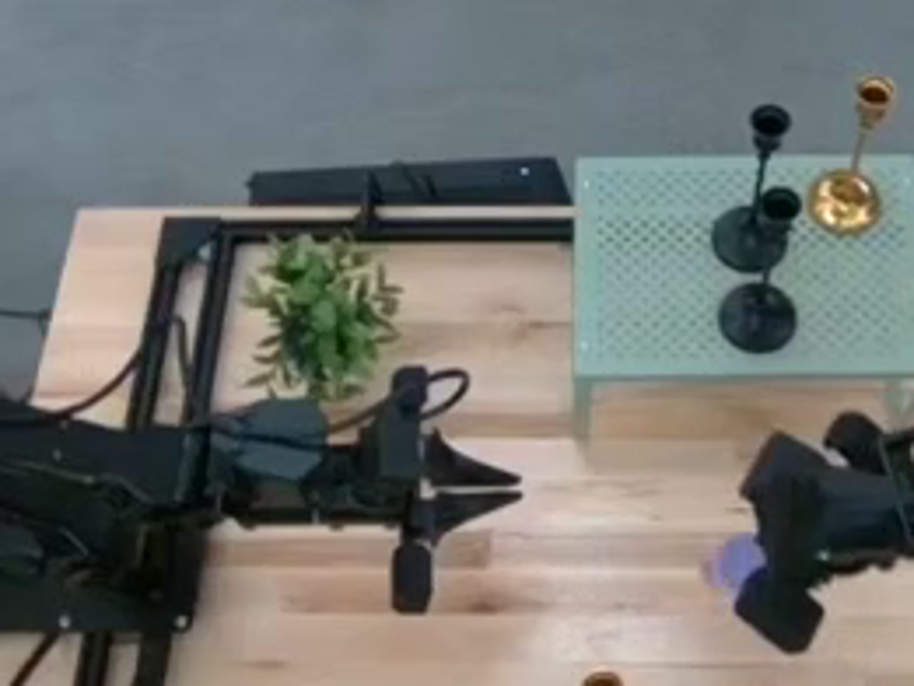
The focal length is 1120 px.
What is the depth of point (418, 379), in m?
0.845
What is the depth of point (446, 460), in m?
0.833
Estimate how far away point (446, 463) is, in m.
0.832
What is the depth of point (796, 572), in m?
0.814
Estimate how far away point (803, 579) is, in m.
0.805
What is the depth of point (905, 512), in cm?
69.4
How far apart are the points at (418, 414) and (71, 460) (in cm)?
24.4
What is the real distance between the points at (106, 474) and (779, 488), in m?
0.465
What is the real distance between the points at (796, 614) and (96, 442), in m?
0.509
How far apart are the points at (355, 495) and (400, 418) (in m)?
0.096
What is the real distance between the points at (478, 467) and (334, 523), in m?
0.112
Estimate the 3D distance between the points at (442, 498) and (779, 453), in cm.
24.6
